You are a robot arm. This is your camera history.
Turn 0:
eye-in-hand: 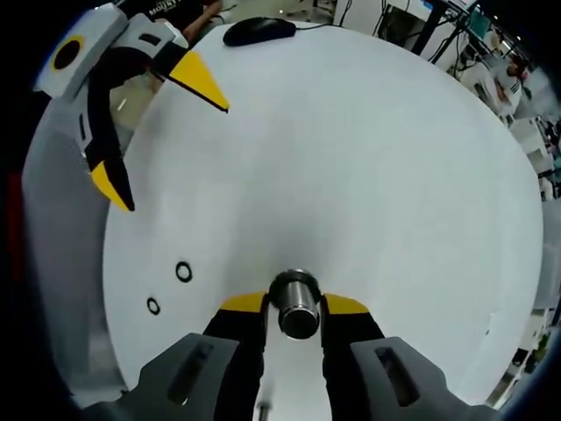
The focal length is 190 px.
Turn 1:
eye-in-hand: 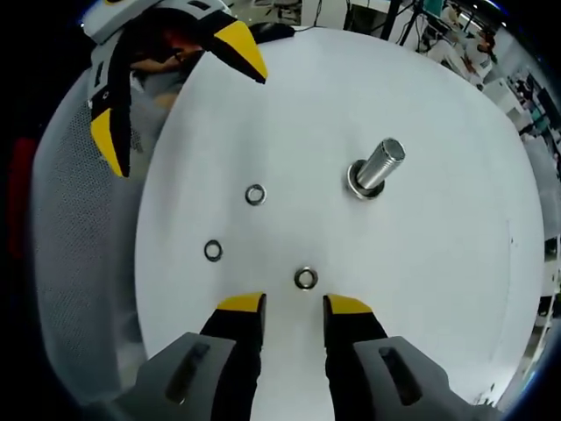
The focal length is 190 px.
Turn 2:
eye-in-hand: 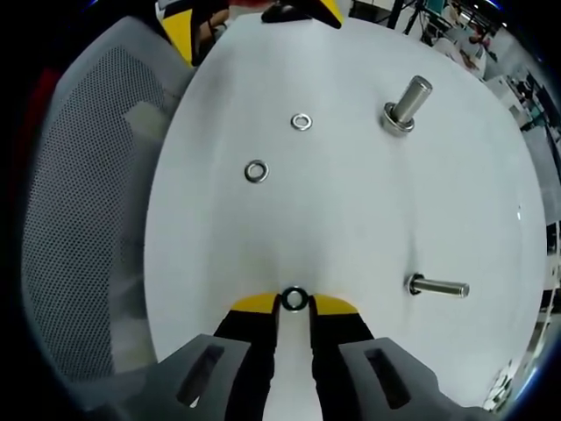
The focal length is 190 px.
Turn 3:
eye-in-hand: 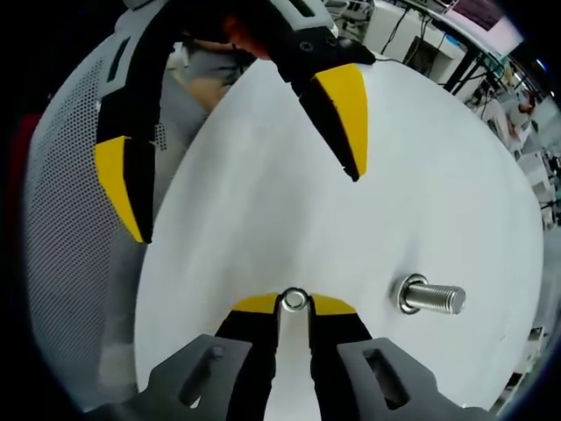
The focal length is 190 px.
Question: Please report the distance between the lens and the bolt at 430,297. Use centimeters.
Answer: 9 centimeters

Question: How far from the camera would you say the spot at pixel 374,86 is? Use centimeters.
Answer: 19 centimeters

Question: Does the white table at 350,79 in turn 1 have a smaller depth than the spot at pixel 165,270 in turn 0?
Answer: no

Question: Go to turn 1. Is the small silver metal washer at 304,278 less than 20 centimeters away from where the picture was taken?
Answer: yes

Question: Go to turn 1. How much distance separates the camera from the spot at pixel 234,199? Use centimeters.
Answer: 16 centimeters

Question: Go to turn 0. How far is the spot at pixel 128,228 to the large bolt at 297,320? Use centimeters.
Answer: 19 centimeters

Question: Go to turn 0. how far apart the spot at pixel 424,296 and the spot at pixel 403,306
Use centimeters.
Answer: 3 centimeters

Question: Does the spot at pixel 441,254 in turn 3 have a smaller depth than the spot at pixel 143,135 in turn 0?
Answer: yes

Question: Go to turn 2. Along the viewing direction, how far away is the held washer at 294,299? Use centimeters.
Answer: 12 centimeters

